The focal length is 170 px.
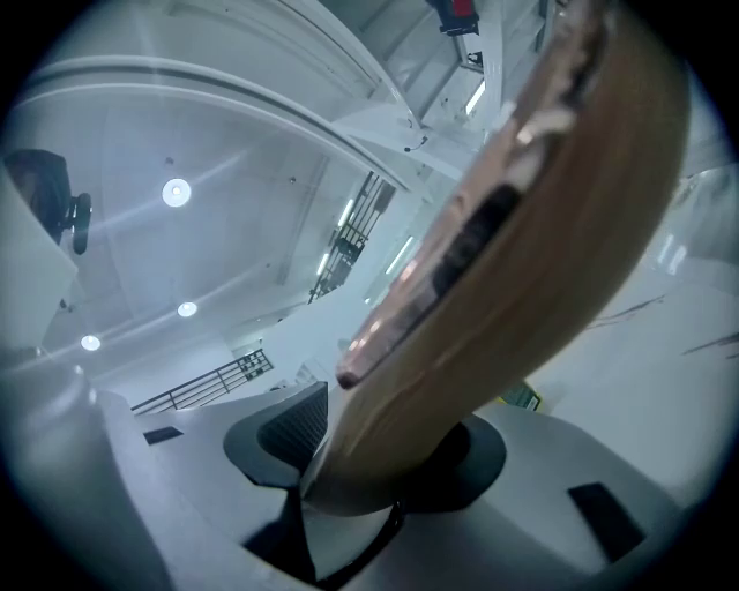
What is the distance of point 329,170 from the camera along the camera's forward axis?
4.064m

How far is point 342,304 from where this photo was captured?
2.698 meters

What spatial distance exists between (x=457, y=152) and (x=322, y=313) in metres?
2.712

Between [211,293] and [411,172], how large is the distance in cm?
516.1

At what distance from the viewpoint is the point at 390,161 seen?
201.5cm

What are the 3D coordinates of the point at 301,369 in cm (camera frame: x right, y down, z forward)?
(-139.0, 158.2, 328.8)

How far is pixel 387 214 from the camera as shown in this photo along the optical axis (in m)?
3.527

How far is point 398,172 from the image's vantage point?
2320mm

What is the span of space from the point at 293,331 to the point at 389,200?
3366mm

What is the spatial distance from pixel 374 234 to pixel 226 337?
4881 millimetres

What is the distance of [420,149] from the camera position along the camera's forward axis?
840mm

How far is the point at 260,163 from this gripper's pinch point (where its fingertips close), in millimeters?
4465

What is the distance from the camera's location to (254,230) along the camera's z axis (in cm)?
371.8

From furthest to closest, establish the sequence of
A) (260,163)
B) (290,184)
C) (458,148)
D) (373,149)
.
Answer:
1. (290,184)
2. (260,163)
3. (373,149)
4. (458,148)

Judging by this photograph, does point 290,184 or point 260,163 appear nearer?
point 260,163

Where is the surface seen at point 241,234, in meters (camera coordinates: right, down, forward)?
(-3.057, -1.397, 3.522)

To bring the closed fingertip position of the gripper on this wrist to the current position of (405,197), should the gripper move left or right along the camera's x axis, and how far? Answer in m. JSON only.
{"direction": "right", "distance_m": 0.758}

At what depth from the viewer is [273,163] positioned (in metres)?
2.987

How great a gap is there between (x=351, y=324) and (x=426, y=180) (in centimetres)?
308.2

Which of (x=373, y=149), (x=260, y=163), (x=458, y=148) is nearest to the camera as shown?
(x=458, y=148)

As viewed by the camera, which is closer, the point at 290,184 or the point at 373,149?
the point at 373,149

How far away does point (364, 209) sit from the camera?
3.738 meters

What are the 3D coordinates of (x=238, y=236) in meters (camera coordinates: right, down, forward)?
(-3.112, -1.357, 3.465)

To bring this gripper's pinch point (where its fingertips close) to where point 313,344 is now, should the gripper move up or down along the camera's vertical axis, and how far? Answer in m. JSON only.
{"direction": "down", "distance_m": 0.891}

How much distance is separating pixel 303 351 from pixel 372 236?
2827 mm

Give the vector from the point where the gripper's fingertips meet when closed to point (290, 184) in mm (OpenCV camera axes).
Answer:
(-1941, -2741, 3567)

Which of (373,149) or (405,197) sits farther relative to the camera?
(405,197)
